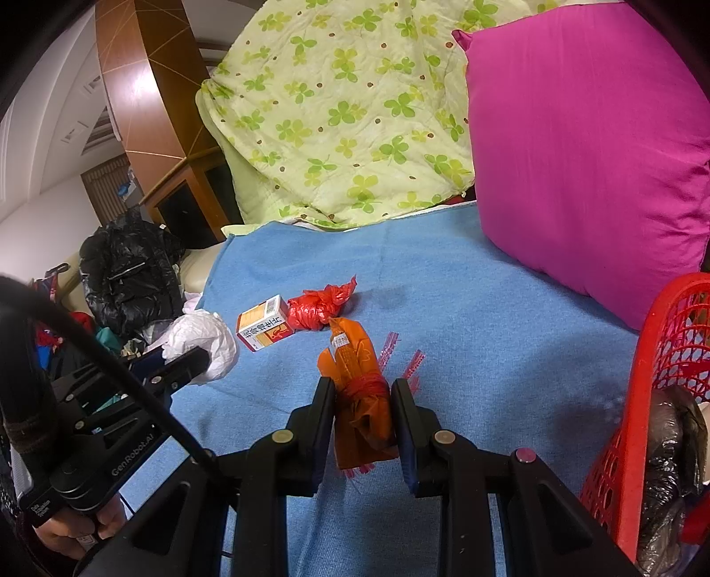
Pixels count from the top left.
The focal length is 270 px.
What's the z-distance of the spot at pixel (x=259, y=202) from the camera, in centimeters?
The depth is 100.3 cm.
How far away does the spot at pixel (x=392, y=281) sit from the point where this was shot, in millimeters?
415 mm or so.
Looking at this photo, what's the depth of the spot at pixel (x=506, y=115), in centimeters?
I'd say 21.8 cm.
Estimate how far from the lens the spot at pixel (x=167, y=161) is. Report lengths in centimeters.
78.1 cm or so.
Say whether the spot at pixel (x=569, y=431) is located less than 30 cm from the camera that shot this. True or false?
True.
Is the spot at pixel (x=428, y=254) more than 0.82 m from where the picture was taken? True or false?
False.
